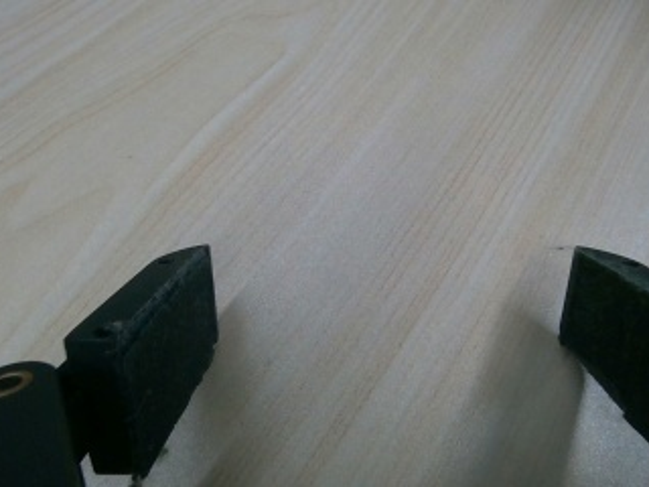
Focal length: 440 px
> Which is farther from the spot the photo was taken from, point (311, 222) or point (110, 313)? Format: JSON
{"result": "point (311, 222)"}
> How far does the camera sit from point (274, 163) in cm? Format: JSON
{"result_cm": 12.7}
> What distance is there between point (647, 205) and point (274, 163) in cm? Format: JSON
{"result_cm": 10.3}
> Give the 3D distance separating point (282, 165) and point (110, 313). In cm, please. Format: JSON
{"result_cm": 7.1}
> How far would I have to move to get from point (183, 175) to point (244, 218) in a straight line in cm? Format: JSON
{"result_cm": 2.4}
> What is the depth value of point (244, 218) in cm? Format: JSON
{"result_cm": 11.8}
